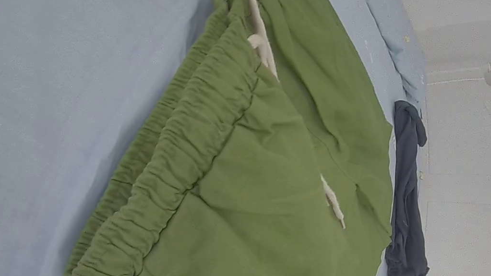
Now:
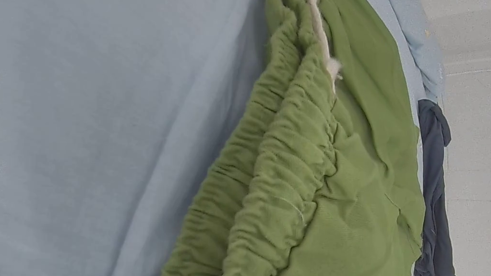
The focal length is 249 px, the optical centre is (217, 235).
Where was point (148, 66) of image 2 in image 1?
[123, 38]
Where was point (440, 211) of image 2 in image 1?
[412, 204]
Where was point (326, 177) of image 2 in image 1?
[243, 110]
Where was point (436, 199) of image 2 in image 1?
[408, 192]
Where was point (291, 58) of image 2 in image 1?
[218, 31]
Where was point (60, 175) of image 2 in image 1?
[58, 97]
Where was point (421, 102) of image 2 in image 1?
[397, 103]
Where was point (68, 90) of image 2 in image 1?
[69, 48]
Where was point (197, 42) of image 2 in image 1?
[160, 25]
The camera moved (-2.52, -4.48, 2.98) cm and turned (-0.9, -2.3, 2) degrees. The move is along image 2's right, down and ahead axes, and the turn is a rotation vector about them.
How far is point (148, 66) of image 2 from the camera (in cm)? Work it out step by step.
Match in image 1: (123, 38)
Lens distortion: too large to triangulate
Depth: about 7.9 cm
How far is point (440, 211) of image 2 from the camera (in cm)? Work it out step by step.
Match in image 1: (412, 204)
Lens distortion: too large to triangulate
Depth: about 44.0 cm
